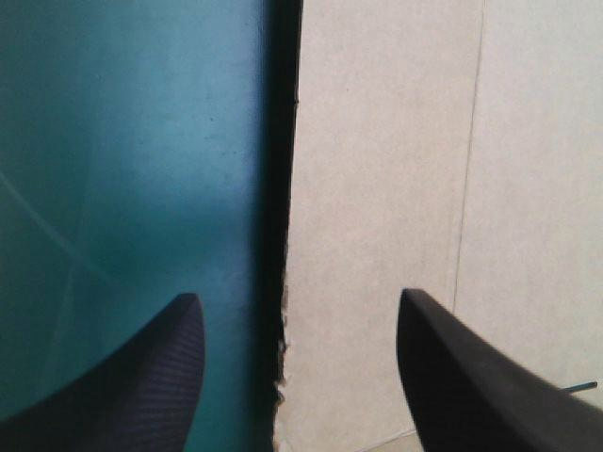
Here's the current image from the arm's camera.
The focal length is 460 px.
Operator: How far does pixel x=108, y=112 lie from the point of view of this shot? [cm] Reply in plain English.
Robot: That's 16.5 centimeters.
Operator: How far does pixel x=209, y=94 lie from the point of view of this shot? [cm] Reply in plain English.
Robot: That's 17.9 centimeters.
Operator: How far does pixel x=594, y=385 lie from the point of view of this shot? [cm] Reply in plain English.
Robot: That's 30.0 centimeters.
